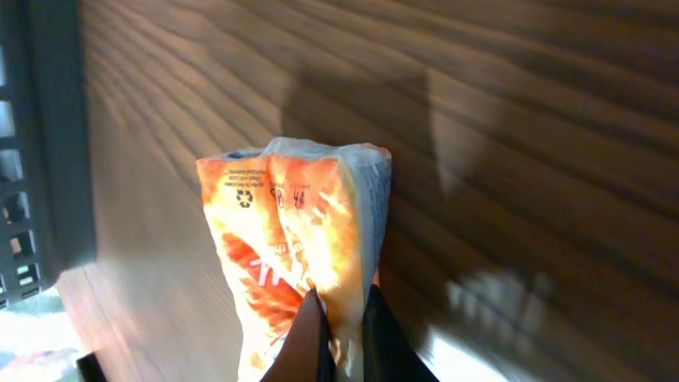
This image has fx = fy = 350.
### Estimate the camera's range to the surface at column 145, row 21. Tell me briefly.
Roughly 17.0 centimetres from the viewpoint.

### Depth estimate for the surface at column 122, row 319, please. Answer in a sentence.
The surface at column 122, row 319 sits about 31.8 centimetres away.

### Tell me the distance from the viewpoint to the surface at column 227, row 92. Answer in a sentence.
The camera is 13.3 centimetres from the surface at column 227, row 92.

### What depth does the camera see the surface at column 107, row 153 at? Answer in a sentence.
I'd estimate 25.3 centimetres.

